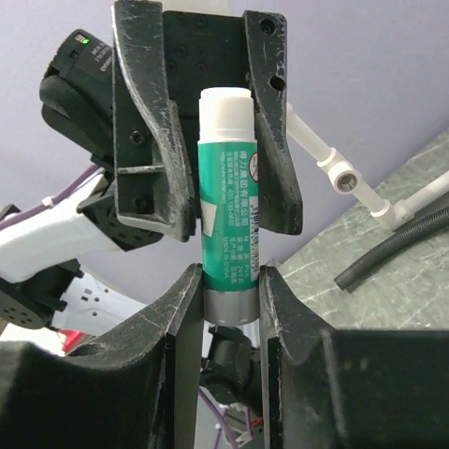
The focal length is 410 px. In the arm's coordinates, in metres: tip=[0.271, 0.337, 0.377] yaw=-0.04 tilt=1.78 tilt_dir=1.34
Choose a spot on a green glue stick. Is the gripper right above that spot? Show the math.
Green glue stick: pixel (226, 206)
Spot straight below the gripper: (235, 273)
Gap right in the picture ≈ 0.021 m (measured in the arm's xy plane; from this camera angle, the point appears left of the landing spot)
Gap up in the picture ≈ -0.004 m
Picture right, in the arm's axes = (cos(yaw), sin(yaw)) = (cos(-0.04), sin(-0.04)) = (0.999, -0.040)
Picture up, in the arm's axes = (-sin(yaw), cos(yaw)) = (0.040, 0.999)
Move = gap right × picture right + gap up × picture up = 0.021 × (0.999, -0.040) + (-0.004) × (0.040, 0.999) = (0.021, -0.005) m
Target = tip + move = (0.271, 0.337) + (0.021, -0.005) = (0.292, 0.332) m
Distance to move = √(0.021² + (-0.005)²) = 0.022 m
Lined up (within 0.02 m)? 0.022 ≥ 0.02, so no
